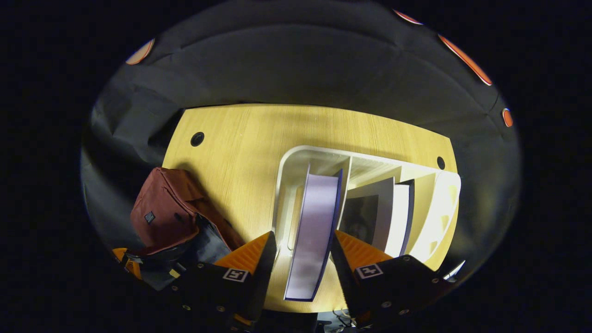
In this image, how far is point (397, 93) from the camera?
21.6 cm

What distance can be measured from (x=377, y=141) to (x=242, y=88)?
15.27 inches

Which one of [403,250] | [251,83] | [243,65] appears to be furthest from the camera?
[251,83]

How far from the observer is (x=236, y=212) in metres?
0.327

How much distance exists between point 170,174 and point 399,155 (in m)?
0.605

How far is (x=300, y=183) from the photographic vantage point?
327mm

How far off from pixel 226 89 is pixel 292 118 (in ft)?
0.647

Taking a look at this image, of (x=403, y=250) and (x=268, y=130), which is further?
(x=268, y=130)

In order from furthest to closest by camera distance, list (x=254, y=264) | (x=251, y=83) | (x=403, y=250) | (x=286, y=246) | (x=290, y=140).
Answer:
(x=290, y=140), (x=286, y=246), (x=251, y=83), (x=403, y=250), (x=254, y=264)

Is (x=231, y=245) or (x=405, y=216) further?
(x=231, y=245)

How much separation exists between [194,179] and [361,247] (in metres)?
0.416

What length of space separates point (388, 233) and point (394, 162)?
11.8 cm

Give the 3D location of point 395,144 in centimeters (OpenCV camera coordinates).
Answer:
(29.6, -8.6, 37.5)

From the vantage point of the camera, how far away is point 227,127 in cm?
38.4

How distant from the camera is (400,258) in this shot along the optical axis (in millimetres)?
65

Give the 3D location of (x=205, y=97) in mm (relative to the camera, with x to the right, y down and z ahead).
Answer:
(-244, -217, 295)

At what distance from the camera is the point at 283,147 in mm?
369

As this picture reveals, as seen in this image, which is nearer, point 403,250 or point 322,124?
point 403,250

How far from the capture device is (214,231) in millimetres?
268

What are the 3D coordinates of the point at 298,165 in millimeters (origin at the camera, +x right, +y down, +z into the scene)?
(1, -8, 226)

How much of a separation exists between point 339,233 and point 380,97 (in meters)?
0.319

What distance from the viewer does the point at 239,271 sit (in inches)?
2.58

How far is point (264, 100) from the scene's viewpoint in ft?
1.179
